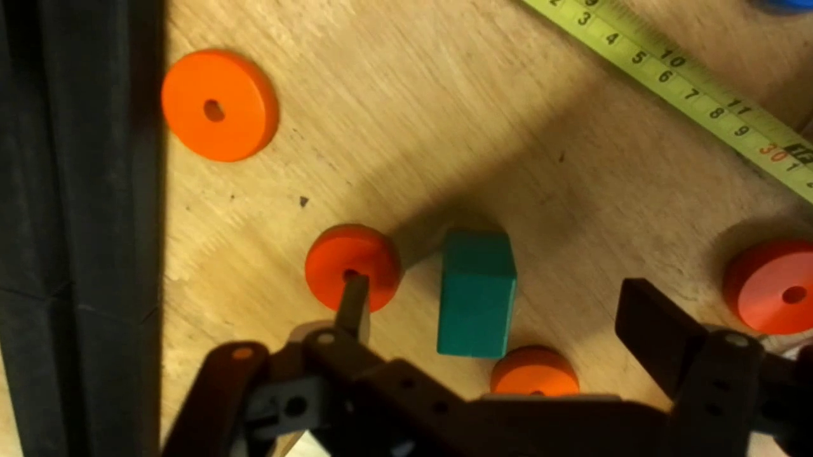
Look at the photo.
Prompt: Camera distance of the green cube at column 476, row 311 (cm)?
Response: 15.0 centimeters

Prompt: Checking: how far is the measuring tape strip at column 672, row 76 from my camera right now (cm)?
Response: 13.5 centimeters

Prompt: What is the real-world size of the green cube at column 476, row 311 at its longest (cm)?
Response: 4.5 centimeters

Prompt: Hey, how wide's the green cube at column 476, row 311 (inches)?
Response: 0.9 inches

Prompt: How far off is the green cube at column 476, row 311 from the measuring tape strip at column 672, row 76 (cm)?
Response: 9.1 centimeters

